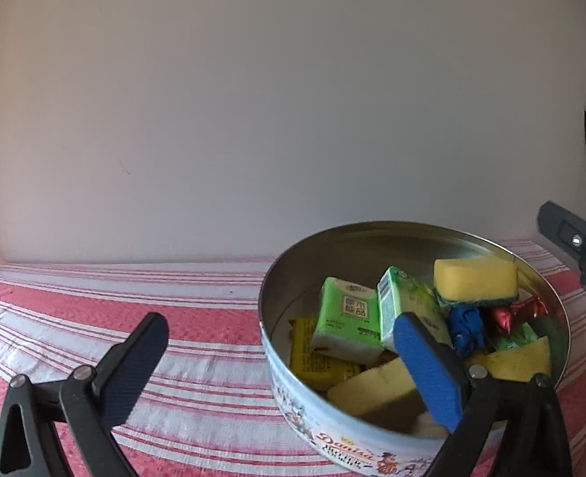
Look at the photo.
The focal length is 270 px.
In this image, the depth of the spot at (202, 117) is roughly 33 centimetres.
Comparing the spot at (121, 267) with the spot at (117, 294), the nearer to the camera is the spot at (117, 294).
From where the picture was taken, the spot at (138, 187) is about 36 centimetres away.
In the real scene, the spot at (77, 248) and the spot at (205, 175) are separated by 31 centimetres, point to point.
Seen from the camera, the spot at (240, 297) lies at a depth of 35 centimetres.
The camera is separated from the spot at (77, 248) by 41 centimetres.
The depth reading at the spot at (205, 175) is 36 centimetres.
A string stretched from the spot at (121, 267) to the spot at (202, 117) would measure 29 centimetres.
